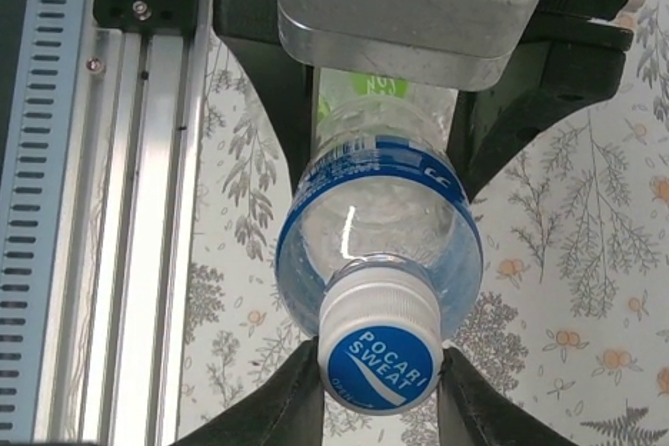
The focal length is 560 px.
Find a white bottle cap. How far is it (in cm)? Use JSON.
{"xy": [379, 349], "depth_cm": 12.8}
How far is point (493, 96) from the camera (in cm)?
18.8
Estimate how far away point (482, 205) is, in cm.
40.0
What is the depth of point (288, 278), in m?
0.17
